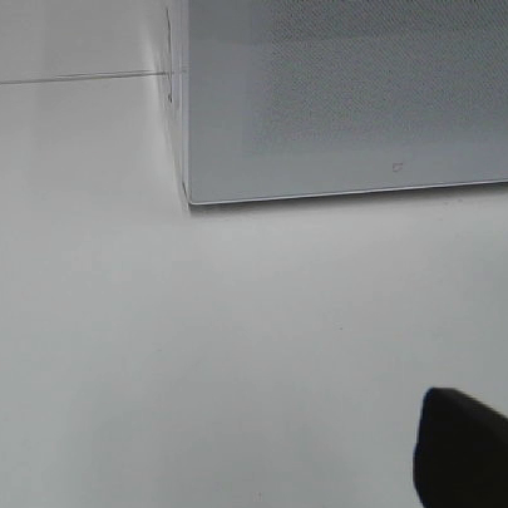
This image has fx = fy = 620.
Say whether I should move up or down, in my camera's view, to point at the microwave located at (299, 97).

Up.

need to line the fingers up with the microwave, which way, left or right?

Right.

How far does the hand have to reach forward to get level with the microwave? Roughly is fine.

37 centimeters.

